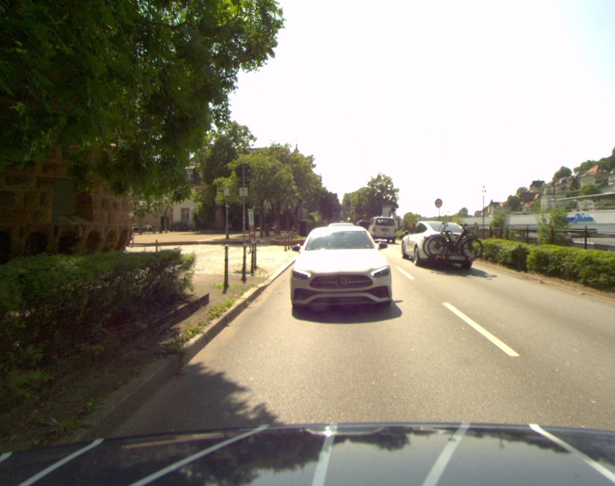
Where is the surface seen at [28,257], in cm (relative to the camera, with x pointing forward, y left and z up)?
(1039, 695, -34)

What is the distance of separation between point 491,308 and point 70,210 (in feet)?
35.7

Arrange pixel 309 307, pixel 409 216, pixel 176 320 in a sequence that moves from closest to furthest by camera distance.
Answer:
pixel 176 320 → pixel 309 307 → pixel 409 216

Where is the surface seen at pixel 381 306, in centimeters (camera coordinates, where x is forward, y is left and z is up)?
(661, -127, -106)

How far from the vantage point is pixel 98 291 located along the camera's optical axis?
4032 millimetres

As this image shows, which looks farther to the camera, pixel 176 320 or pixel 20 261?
pixel 20 261

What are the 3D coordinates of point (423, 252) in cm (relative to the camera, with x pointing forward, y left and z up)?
(1229, -375, -29)

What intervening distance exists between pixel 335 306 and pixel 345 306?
18 centimetres

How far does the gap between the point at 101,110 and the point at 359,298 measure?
4.64 m

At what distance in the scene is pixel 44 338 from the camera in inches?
139

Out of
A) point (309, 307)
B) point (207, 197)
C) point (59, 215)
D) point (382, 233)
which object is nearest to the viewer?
point (309, 307)

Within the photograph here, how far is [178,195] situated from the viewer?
29.1 feet

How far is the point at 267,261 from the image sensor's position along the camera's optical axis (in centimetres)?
1631

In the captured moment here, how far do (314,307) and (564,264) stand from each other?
24.6 ft

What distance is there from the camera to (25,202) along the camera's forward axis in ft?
32.5

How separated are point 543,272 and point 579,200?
28.5 metres

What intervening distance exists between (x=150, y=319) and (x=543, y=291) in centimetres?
902

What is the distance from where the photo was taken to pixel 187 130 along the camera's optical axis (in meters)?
5.21

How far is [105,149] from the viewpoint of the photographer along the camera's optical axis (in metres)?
3.05

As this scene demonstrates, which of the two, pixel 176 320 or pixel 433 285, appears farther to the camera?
pixel 433 285

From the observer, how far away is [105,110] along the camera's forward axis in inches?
117

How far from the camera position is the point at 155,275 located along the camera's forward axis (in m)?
5.44

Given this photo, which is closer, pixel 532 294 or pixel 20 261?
pixel 532 294
